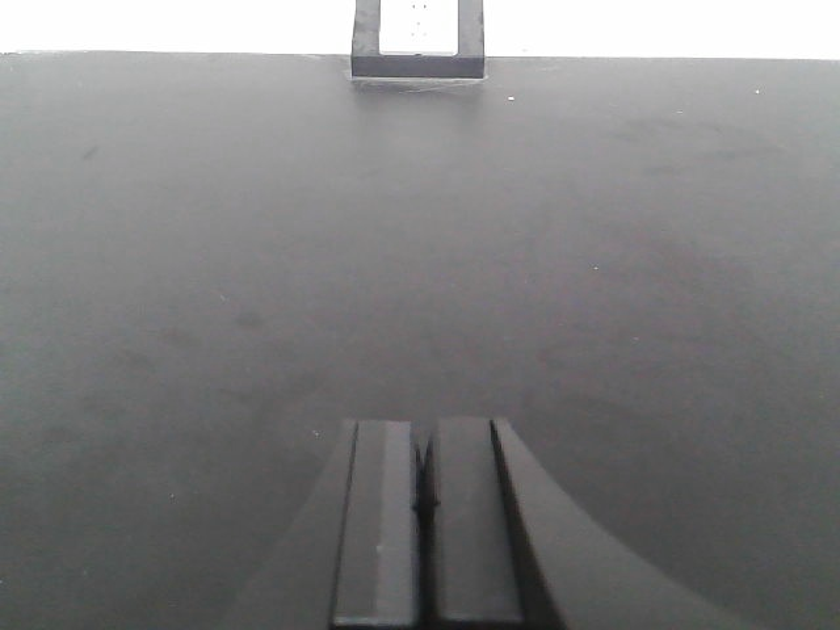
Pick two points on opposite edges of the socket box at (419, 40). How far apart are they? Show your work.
True size ≈ 14.4 cm
Endpoints: (353, 40), (483, 40)
Size in the image = 483 - 353 = 130 px
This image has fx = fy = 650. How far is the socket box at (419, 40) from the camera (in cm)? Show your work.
Distance from the camera = focal length × true size / size in the image = 650 × 14.4 / 130 = 72.0 cm
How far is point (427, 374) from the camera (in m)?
0.33
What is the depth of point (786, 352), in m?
0.35
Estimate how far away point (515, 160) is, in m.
0.54
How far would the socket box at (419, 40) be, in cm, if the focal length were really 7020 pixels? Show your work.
Distance from the camera = focal length × true size / size in the image = 7020 × 14.4 / 130 = 777.6 cm
